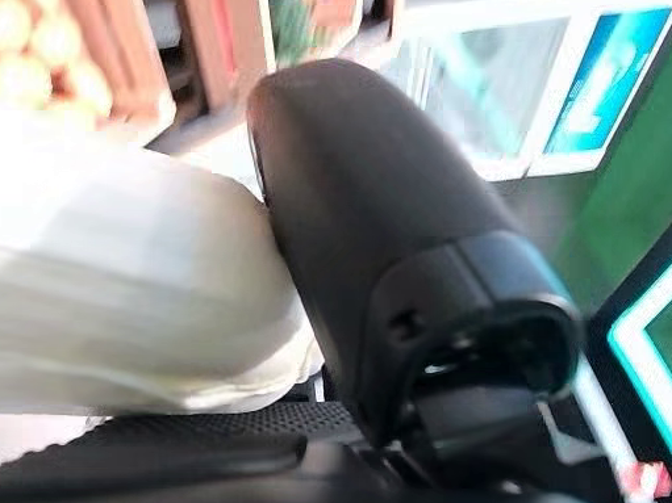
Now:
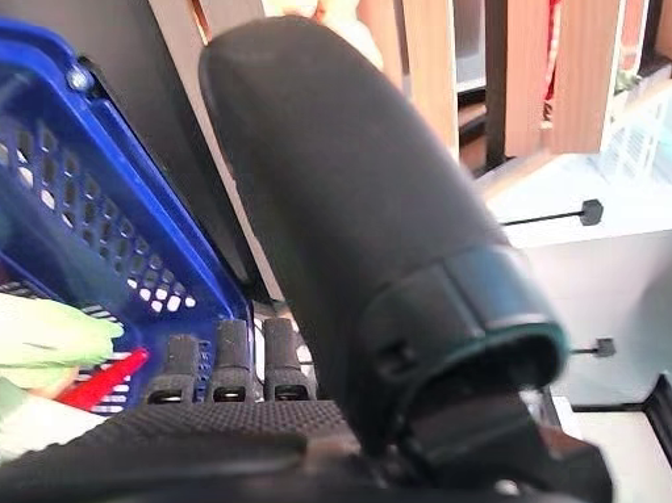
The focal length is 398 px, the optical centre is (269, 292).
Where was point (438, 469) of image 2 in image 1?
on the gripper
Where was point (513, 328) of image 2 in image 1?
on the gripper
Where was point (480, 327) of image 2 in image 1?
on the gripper
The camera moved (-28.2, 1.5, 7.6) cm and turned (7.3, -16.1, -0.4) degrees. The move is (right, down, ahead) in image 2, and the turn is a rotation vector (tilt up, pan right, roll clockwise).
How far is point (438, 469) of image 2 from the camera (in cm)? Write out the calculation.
In image 1: it moves with the camera, so can't triangulate
Depth ≈ 5.5 cm
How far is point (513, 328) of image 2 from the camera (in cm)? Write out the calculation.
In image 1: it moves with the camera, so can't triangulate
Depth ≈ 5.0 cm
